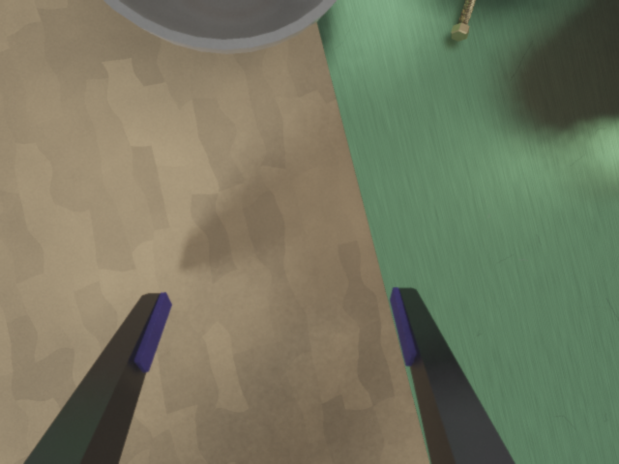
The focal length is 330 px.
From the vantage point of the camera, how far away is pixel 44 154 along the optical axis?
0.12 metres

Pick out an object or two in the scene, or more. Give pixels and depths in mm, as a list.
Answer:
- bolt [462,23]: 132 mm

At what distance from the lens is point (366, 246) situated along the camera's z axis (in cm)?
13.7

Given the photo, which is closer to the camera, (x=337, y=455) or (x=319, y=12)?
(x=319, y=12)

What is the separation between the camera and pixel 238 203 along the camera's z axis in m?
0.13

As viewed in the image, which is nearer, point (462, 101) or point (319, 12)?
point (319, 12)

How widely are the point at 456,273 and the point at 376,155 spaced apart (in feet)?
0.20

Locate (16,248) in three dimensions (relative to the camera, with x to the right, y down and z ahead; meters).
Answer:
(-0.109, 0.006, 0.123)

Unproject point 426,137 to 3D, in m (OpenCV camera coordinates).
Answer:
(0.049, -0.039, 0.138)

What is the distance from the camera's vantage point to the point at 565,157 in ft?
0.47

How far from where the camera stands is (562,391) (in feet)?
0.48

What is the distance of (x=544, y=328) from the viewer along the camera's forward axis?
0.477 ft

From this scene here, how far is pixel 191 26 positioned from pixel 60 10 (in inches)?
2.01

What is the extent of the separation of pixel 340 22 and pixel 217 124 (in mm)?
65

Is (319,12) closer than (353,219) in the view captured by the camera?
Yes

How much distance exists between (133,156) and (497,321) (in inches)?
6.46

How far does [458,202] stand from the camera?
0.460ft

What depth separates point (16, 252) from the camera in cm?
12.3
